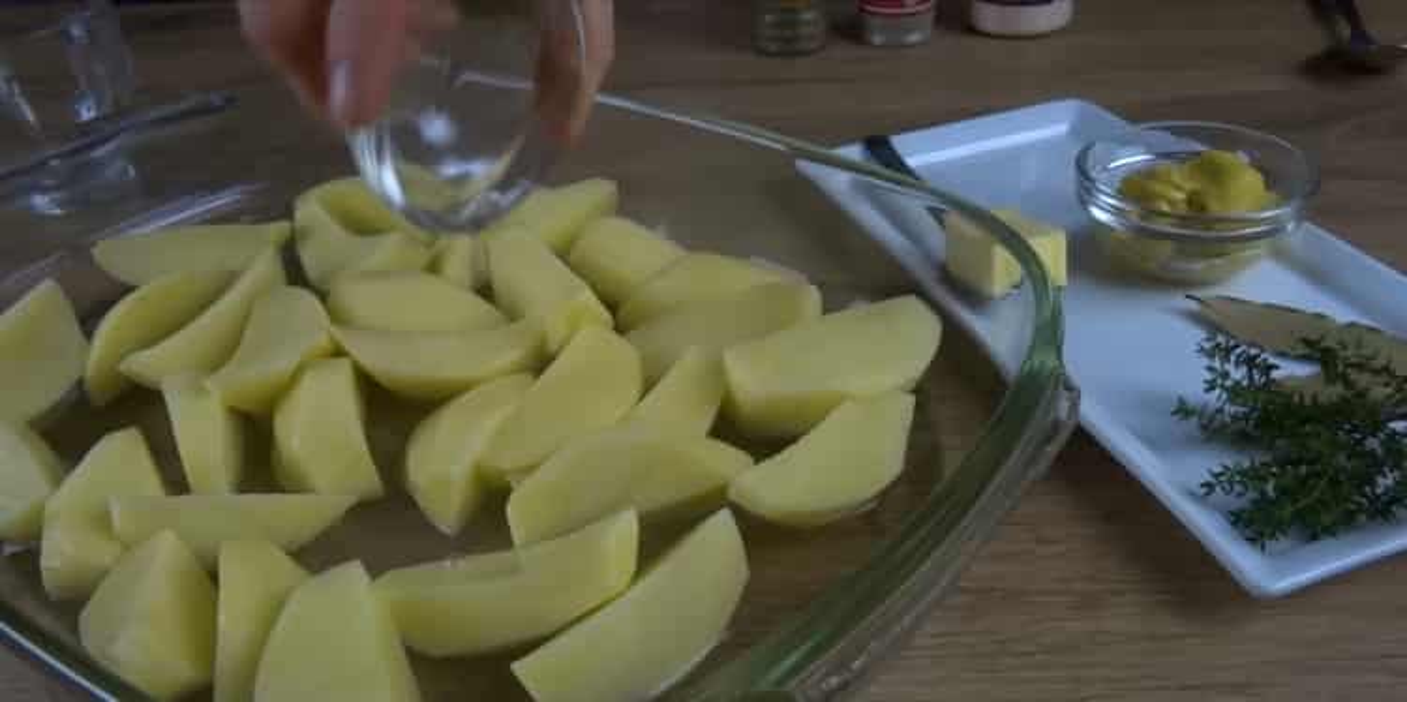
- How far into the scene is the potato wedge @ <828, 365>, counting from the camera?
- 0.637 m
- Which sits further from the lens, the raw potato piece @ <511, 590> or the small glass bowl with yellow spice @ <1194, 198>?
- The small glass bowl with yellow spice
- Is it the small glass bowl with yellow spice @ <1194, 198> or the butter piece @ <995, 259> that's larger?
- The small glass bowl with yellow spice
- To pick up the raw potato piece @ <511, 590>, how wide is it across?
- 0.027 m
